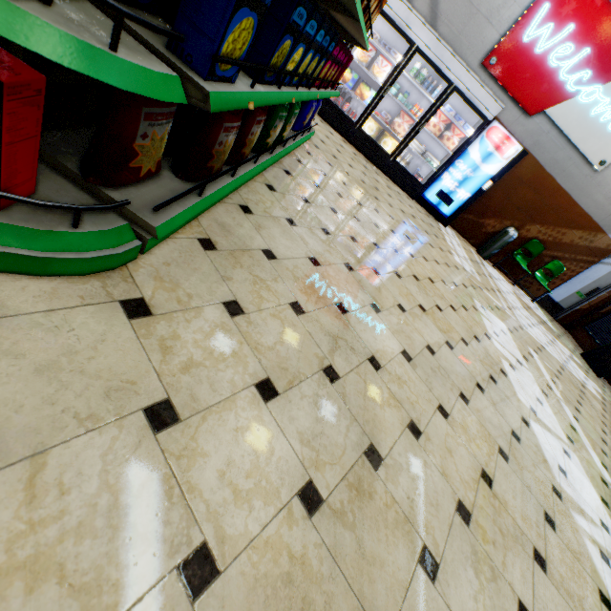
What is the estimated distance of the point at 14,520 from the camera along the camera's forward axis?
69cm

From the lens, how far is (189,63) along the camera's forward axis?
1008 millimetres

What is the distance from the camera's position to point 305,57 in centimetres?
187

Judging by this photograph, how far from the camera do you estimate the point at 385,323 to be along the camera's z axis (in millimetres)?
2404

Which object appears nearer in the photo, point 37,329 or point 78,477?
point 78,477

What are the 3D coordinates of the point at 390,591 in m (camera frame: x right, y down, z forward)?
(0.31, 1.04, 1.11)

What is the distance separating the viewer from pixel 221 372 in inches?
49.2

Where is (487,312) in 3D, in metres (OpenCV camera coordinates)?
(2.77, 0.11, 4.66)

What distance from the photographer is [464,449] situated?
1968 millimetres

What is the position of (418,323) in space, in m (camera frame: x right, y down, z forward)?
(1.04, 0.16, 2.81)

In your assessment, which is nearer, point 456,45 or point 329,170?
point 329,170

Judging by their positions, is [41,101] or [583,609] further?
[583,609]

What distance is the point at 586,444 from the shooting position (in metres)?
3.55

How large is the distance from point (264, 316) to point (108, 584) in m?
1.11

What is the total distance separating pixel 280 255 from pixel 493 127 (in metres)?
6.61

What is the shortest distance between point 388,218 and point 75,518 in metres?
4.66

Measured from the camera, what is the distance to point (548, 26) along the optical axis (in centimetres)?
582

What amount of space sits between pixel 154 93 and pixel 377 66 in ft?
22.8

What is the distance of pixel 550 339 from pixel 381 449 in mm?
7040

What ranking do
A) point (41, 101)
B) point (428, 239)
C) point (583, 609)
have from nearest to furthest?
point (41, 101) < point (583, 609) < point (428, 239)

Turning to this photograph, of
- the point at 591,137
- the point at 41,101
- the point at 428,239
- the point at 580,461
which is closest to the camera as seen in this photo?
the point at 41,101

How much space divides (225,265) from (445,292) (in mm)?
3207

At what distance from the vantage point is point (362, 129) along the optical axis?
6.61 meters
